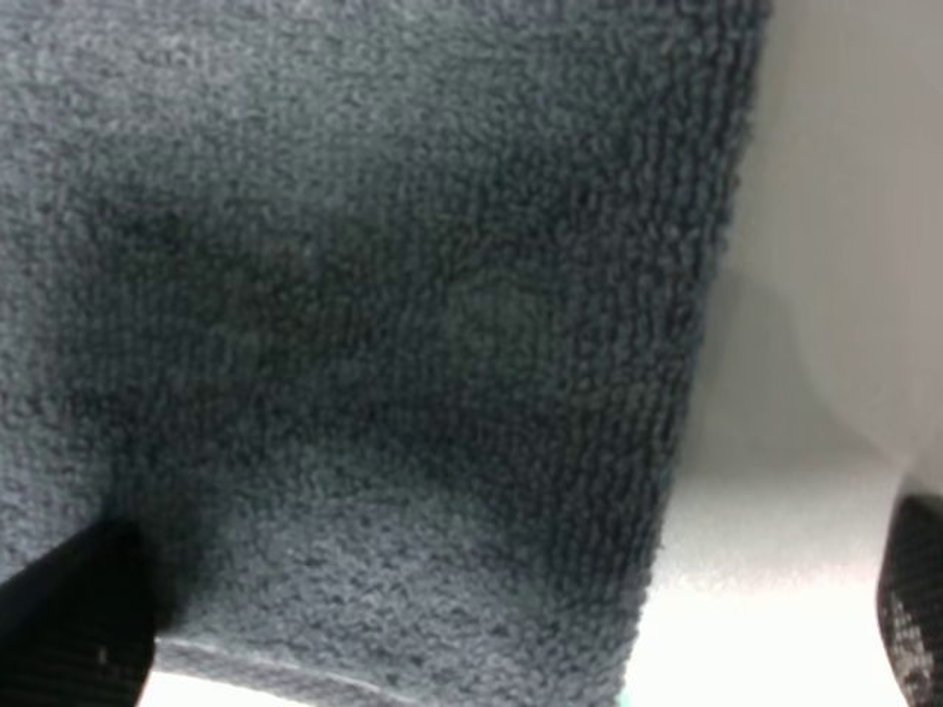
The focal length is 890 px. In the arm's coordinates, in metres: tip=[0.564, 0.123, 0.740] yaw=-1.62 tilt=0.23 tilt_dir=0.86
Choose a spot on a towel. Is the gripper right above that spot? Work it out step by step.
Towel: at (367, 324)
Where the gripper would land: (504, 574)
Error right in the picture ~ -0.016 m
Error up in the picture ~ 0.037 m
Picture right, in the arm's axes = (cos(yaw), sin(yaw)) = (cos(-1.62), sin(-1.62)) = (-0.049, -0.999)
Picture up, in the arm's axes = (-sin(yaw), cos(yaw)) = (0.999, -0.049)
Move = error right * picture right + error up * picture up = -0.016 * (-0.049, -0.999) + 0.037 * (0.999, -0.049) = (0.038, 0.014) m
New position = tip + move = (0.564, 0.123) + (0.038, 0.014) = (0.602, 0.137) m
Distance to move = sqrt(0.038**2 + 0.014**2) = 0.040 m
Lined up (within 0.02 m)? 0.040 >= 0.02, so no
